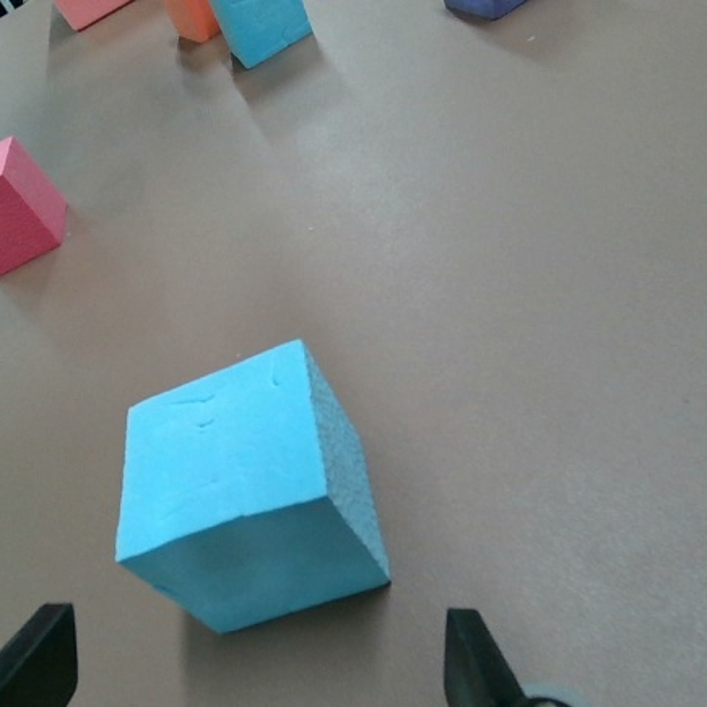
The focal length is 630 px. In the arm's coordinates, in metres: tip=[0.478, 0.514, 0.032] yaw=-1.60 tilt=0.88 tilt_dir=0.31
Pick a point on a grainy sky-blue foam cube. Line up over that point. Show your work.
Grainy sky-blue foam cube: at (247, 512)
Going straight down, the gripper lands at: (324, 667)
Error right in the image ≈ 0.002 m
Error up in the image ≈ 0.023 m
Image right, in the arm's axes = (cos(yaw), sin(yaw)) = (cos(-1.60), sin(-1.60)) = (-0.029, -1.000)
Image up, in the arm's axes = (-sin(yaw), cos(yaw)) = (1.000, -0.029)
Move = error right * image right + error up * image up = 0.002 * (-0.029, -1.000) + 0.023 * (1.000, -0.029) = (0.023, -0.003) m
Goal = tip + move = (0.478, 0.514) + (0.023, -0.003) = (0.501, 0.511) m
Distance to move = sqrt(0.023^2 + (-0.003)^2) = 0.023 m
Lined up before the move (within 0.02 m)? 0.023 >= 0.02, so no
